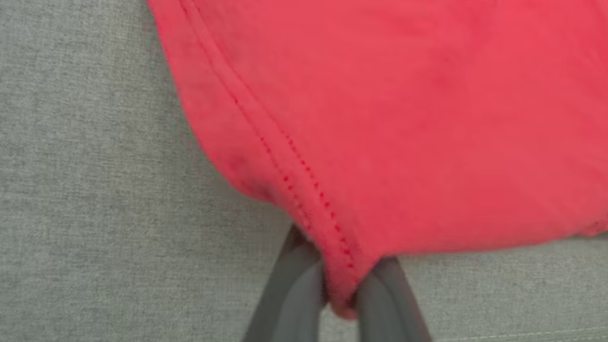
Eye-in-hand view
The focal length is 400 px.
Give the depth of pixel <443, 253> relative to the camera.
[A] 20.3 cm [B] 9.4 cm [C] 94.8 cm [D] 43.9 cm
A
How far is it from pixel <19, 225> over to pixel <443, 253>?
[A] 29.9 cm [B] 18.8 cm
B
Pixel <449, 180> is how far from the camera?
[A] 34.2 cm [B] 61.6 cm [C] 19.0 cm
C
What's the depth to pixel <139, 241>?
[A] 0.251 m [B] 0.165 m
B
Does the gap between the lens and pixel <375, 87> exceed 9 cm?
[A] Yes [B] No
A
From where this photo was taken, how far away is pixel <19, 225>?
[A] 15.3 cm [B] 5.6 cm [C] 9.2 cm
A
